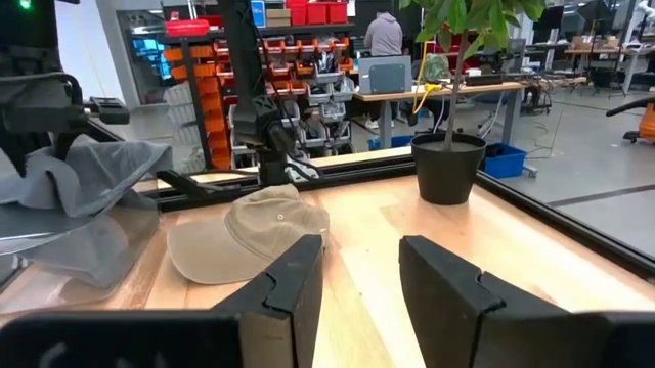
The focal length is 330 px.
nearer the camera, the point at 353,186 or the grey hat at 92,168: the grey hat at 92,168
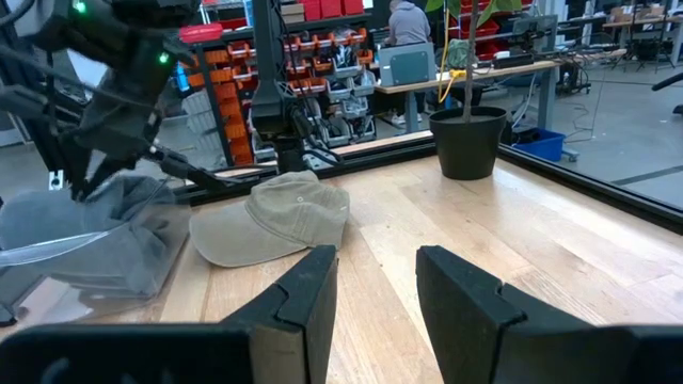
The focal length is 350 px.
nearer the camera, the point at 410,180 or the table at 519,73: the point at 410,180
